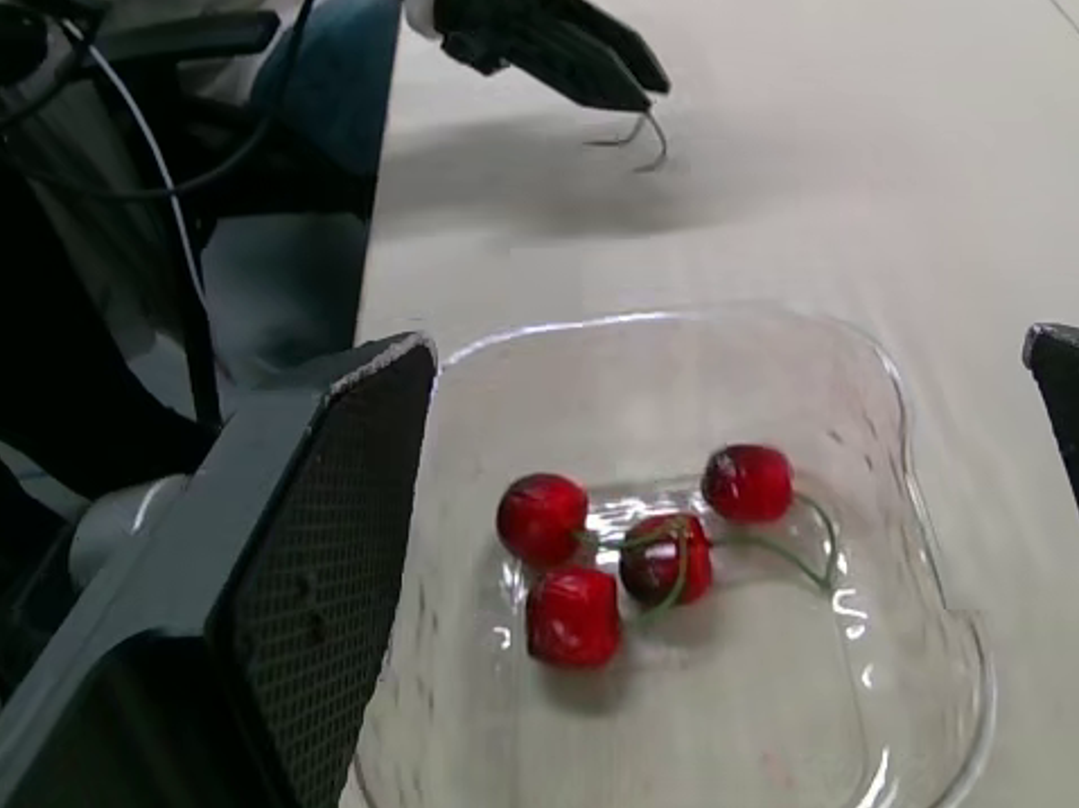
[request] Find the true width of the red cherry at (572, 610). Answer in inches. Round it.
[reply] 1 inch
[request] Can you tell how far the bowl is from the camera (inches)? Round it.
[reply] 10 inches
